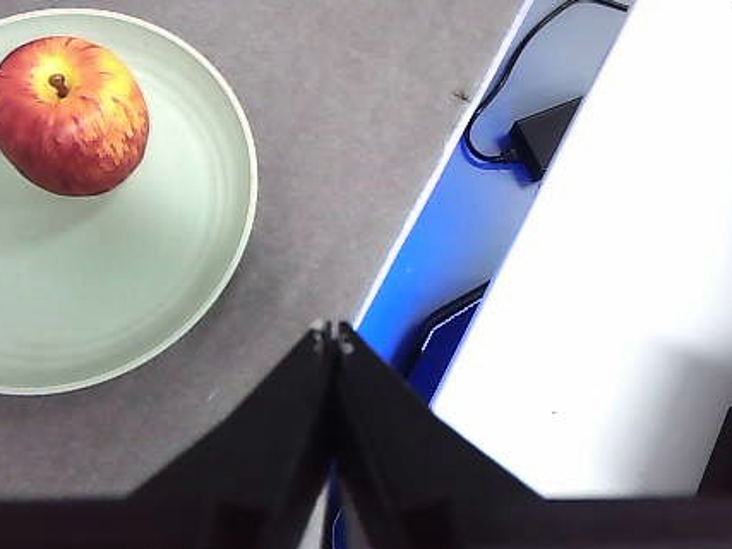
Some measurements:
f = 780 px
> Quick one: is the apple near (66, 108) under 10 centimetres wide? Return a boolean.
True
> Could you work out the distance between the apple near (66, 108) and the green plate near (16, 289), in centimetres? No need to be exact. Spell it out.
Ten centimetres
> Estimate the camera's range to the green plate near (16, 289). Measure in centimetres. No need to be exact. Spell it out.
Thirty-nine centimetres
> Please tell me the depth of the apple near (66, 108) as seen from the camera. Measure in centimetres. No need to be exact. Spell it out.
Thirty-four centimetres
